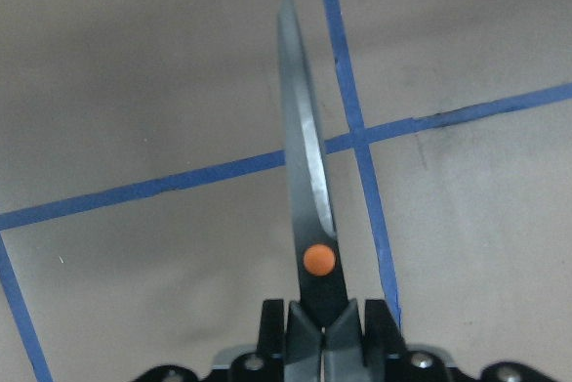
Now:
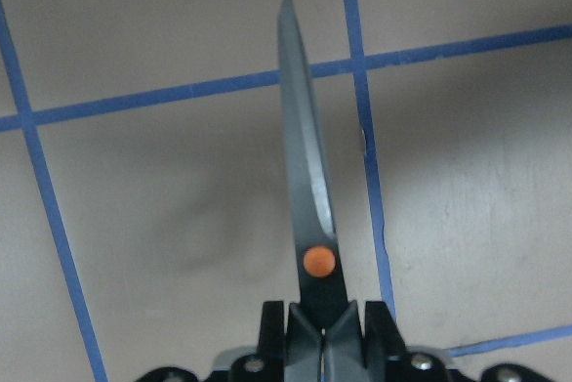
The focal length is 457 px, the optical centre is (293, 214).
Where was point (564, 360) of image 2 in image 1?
out of view
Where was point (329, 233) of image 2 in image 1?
moved
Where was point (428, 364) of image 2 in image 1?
on the gripper
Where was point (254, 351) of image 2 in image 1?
on the gripper
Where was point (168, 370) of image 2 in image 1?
on the gripper
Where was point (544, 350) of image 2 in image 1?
[548, 196]
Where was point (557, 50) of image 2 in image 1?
out of view
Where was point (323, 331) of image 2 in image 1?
moved
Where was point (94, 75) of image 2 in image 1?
out of view
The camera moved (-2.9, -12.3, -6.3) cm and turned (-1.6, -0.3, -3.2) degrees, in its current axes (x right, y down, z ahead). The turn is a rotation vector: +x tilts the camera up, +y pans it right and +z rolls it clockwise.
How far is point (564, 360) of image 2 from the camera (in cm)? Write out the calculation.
Same point in image 1: out of view, so can't triangulate
Depth ≈ 38.0 cm
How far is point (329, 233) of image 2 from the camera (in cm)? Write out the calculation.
Same point in image 1: it moved, so can't triangulate
Depth ≈ 14.7 cm
